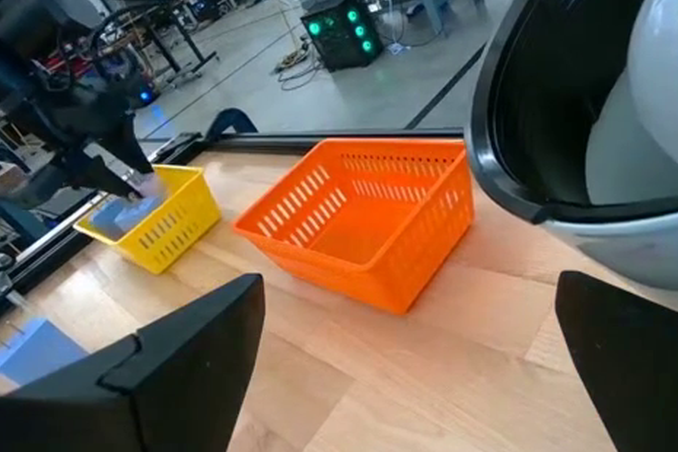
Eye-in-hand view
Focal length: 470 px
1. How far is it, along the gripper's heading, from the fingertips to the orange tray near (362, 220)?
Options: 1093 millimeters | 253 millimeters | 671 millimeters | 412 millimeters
253 millimeters
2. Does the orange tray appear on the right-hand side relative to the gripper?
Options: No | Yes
No
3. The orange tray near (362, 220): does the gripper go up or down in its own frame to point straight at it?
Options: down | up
down
